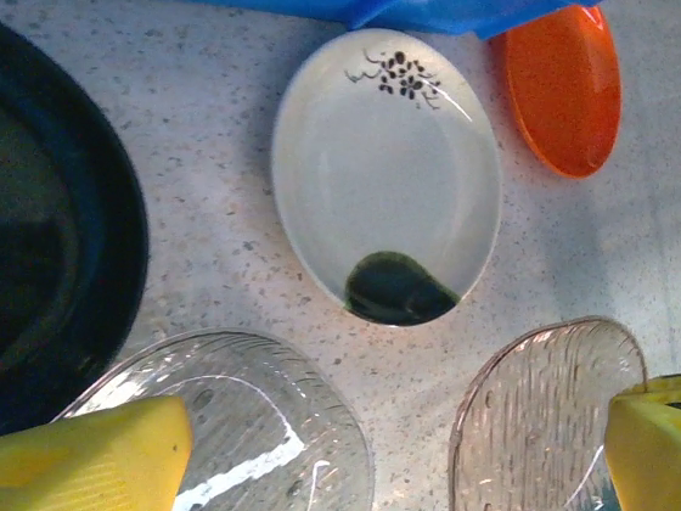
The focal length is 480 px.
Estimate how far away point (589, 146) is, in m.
0.372
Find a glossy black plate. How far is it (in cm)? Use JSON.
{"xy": [61, 239], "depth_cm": 16.0}
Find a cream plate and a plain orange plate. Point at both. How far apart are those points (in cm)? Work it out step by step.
Cream plate: at (387, 190), depth ≈ 25.9 cm
Plain orange plate: at (562, 86), depth ≈ 36.2 cm
Offset across the image ≈ 16.3 cm
Depth offset = 36.2 − 25.9 = 10.3 cm
Distance = √(offset across the image² + depth offset²) = √(16.3² + 10.3²) = 19.3 cm
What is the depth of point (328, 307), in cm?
23.6
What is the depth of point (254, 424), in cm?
21.1
